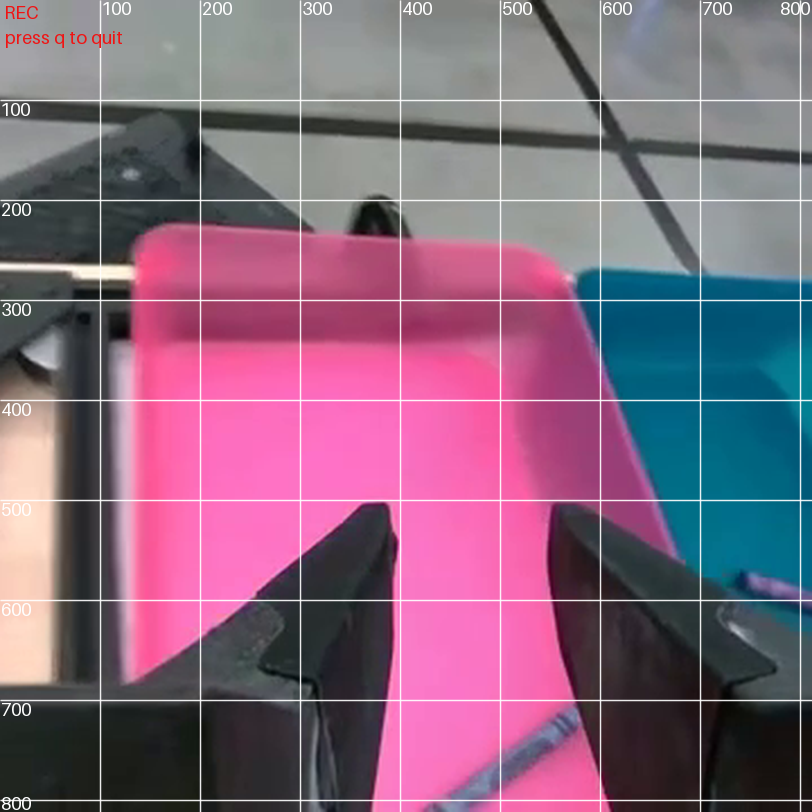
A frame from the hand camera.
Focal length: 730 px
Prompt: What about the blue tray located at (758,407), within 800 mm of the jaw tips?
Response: Yes

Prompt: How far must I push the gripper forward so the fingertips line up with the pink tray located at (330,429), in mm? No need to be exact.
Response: 212 mm ahead.

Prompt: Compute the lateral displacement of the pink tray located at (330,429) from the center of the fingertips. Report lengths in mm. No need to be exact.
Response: Roughly 43 mm left.

